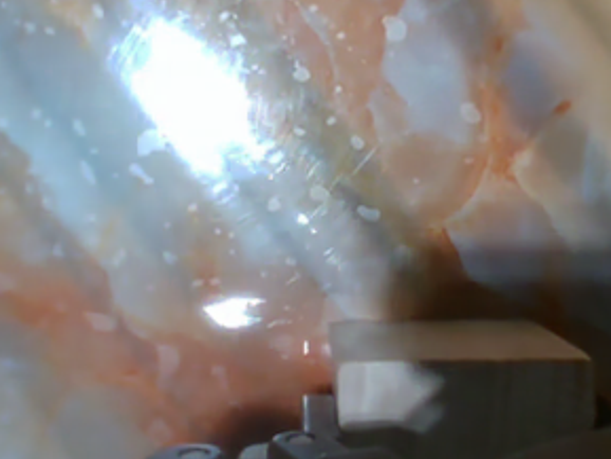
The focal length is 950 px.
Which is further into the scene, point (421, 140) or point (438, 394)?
Point (421, 140).
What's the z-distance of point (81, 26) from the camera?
Around 9.0 inches.
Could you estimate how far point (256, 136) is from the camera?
Around 9.1 inches.
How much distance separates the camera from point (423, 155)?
Around 9.1 inches.
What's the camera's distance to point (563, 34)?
Around 9.1 inches.
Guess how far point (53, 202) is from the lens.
Around 9.1 inches.
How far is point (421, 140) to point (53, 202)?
Around 3.6 inches.
